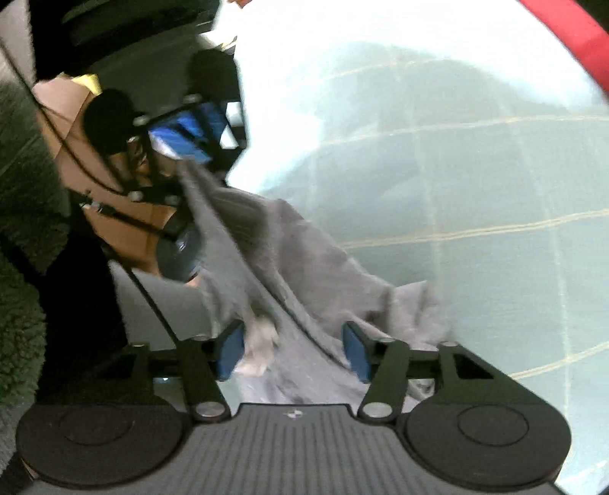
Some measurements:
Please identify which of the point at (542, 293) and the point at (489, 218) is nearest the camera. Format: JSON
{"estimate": "point at (542, 293)"}
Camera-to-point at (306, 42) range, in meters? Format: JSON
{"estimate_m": 0.476}
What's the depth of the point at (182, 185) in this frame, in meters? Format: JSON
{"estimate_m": 0.179}
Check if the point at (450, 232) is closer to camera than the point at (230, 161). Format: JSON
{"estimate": false}
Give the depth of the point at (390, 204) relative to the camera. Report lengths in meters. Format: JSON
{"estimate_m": 0.325}
